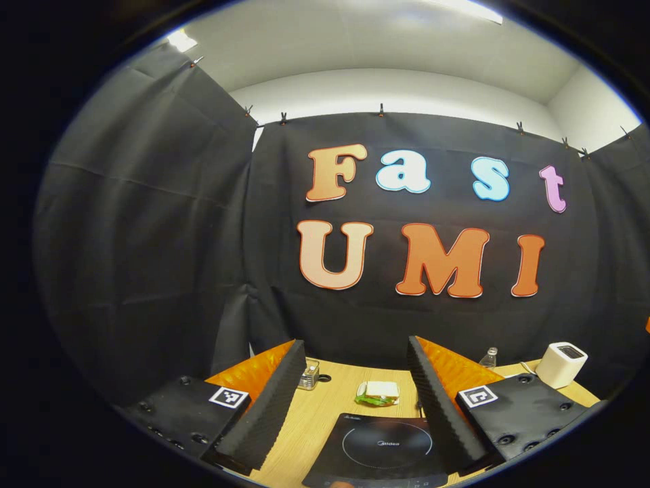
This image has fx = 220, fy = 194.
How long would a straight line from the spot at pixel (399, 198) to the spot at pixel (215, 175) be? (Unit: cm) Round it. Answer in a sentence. Measured point to point, the spot at pixel (399, 198) and the spot at pixel (215, 175) are 69 centimetres apart.
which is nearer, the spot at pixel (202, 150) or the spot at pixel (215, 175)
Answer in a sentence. Looking at the spot at pixel (202, 150) and the spot at pixel (215, 175), what sits nearer the lens is the spot at pixel (202, 150).
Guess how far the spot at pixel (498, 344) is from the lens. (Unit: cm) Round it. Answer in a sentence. The depth at the spot at pixel (498, 344) is 57 centimetres.
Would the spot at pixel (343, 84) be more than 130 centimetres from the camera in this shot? Nope.
